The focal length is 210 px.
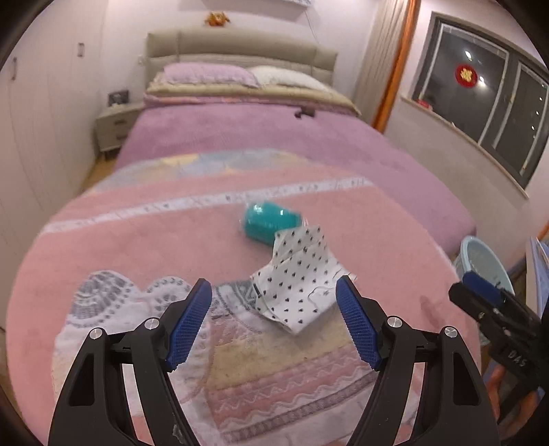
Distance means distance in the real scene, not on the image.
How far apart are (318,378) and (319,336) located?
0.113 feet

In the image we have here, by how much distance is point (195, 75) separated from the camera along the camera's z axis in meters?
1.072

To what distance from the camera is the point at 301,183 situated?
0.874 ft

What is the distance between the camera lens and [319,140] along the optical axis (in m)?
0.934

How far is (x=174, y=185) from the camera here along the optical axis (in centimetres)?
22.7

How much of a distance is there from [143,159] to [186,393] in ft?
2.348

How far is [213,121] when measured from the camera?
0.893 metres

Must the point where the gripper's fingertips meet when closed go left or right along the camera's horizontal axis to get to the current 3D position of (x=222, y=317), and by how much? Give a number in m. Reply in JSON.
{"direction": "left", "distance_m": 0.039}

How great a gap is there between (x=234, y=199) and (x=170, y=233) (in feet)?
0.255

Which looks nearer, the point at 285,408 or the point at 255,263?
the point at 285,408

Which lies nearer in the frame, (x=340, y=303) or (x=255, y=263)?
(x=340, y=303)

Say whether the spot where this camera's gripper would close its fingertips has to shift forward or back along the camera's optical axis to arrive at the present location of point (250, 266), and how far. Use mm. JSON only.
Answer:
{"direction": "forward", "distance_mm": 48}

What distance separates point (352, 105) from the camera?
1564mm

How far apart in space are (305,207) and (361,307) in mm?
164

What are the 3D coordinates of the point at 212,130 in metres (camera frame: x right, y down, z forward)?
(-0.267, -0.413, 0.808)

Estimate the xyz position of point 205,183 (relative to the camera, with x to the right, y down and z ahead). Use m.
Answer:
(-0.083, -0.053, 0.239)

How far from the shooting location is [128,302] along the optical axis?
0.131m

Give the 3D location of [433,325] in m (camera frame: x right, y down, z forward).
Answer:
(0.170, 0.105, 0.160)

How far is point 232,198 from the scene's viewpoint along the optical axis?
225mm

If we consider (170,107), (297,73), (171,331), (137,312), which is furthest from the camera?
(297,73)

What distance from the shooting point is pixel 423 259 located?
0.726 ft

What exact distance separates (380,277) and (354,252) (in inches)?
1.50

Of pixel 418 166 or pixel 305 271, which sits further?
pixel 418 166

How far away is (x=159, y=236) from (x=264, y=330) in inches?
4.93

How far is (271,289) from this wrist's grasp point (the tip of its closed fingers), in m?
0.028

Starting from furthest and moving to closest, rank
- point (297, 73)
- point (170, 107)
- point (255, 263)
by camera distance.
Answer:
point (297, 73) → point (170, 107) → point (255, 263)

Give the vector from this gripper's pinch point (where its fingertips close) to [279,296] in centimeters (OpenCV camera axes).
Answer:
(0.4, 1.9, 2.7)
